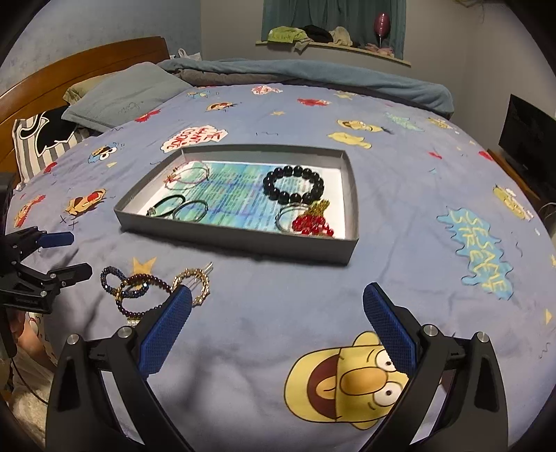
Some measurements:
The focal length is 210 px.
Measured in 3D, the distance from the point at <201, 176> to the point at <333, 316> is 28.6 cm.
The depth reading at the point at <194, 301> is 17.5 cm.
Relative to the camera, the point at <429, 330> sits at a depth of 6.1 cm.
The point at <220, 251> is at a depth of 21.2 cm.
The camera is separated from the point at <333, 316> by 16.0 cm.
